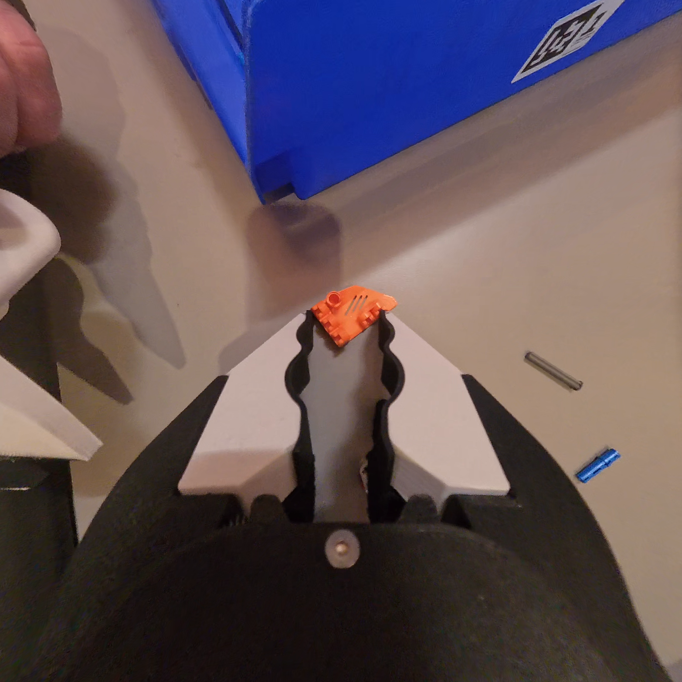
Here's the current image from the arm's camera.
Prompt: quick q: pixel 216,419 under 0.17 metres from the cam?
Response: yes

Prompt: Give me the range from the camera to the black-and-white coded sticker at 567,38. I need it in metres.
Response: I'd say 0.127 metres.

Prompt: Relative to the camera, is the blue bin at 414,84 nearer than pixel 470,364?
Response: yes

Prompt: Tell me the depth offset from pixel 9,237 to pixel 527,199. I need it in metres.
Response: The gap is 0.075 metres.

Prompt: depth of pixel 105,53
I need it in metres.
Response: Estimated at 0.156 metres.

Prompt: how far away is pixel 95,197 from the camera in this shot
I need it in metres.
Response: Roughly 0.155 metres.

